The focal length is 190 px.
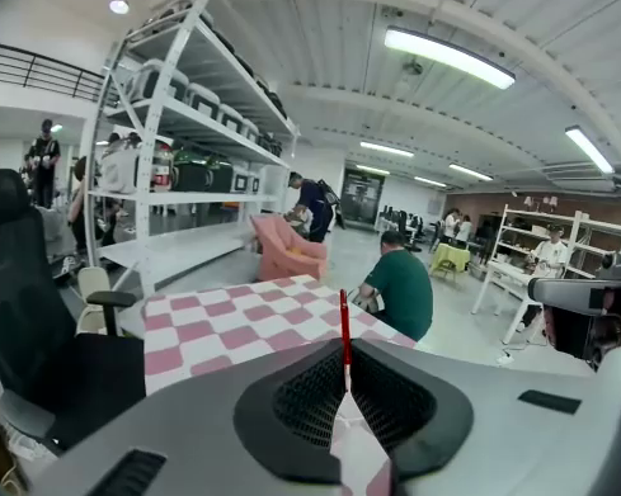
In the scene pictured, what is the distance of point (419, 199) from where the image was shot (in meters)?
4.86

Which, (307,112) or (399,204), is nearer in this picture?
(307,112)

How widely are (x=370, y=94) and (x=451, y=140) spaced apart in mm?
2014

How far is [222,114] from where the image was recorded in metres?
1.18

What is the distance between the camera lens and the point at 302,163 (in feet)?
18.78

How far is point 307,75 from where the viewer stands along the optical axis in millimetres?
2368

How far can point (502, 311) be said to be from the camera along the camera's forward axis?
6.538ft

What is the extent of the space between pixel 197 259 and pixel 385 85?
3.14 metres

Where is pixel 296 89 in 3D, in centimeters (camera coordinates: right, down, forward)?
(-33.5, -268.2, 273.7)

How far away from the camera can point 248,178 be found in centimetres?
184.8

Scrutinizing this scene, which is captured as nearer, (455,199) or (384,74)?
(384,74)

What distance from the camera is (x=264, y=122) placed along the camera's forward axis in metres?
1.96

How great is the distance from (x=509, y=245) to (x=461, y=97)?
11.025ft

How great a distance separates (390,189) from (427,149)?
60.05 inches

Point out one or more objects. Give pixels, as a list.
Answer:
- stick (344, 325)

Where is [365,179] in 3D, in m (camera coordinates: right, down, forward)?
(1.536, -1.999, 5.191)

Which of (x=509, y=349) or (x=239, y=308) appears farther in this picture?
(x=509, y=349)

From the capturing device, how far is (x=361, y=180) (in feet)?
17.15
